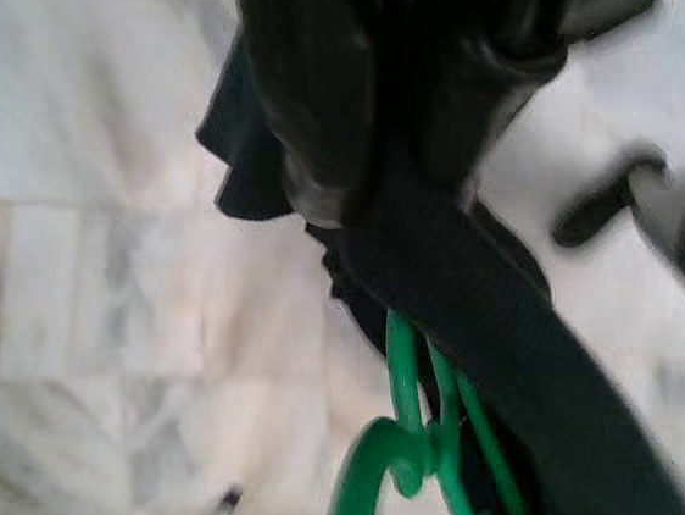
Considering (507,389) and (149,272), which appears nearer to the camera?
(507,389)

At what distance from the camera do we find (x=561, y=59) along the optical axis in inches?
3.02

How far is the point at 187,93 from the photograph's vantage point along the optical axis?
28.01 inches

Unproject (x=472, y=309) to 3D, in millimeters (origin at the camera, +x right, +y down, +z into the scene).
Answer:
(19, 8, 70)

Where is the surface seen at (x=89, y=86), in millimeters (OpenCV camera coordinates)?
(-371, -252, 719)

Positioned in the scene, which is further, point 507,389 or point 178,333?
point 178,333

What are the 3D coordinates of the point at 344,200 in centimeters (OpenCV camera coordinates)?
(0.0, -0.8, 7.2)

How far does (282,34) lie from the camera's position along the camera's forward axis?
7.1 cm

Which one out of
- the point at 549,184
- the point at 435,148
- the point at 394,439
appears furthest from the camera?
the point at 549,184

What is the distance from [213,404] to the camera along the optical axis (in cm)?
81.7

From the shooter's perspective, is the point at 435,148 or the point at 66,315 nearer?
the point at 435,148

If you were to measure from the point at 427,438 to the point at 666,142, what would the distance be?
2.363ft

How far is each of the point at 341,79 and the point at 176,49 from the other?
72.1cm

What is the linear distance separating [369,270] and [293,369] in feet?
2.43

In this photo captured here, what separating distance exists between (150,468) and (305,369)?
343 millimetres

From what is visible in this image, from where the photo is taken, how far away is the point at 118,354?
0.81m

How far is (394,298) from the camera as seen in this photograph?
7.6 cm

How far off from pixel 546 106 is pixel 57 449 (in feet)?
3.21

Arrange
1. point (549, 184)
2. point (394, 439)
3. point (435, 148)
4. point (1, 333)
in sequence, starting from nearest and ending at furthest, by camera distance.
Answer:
point (435, 148) → point (394, 439) → point (549, 184) → point (1, 333)

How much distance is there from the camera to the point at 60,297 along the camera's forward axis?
0.80 metres

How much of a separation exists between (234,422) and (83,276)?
1.124ft

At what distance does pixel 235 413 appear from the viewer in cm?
81.7

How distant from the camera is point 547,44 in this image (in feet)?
0.23
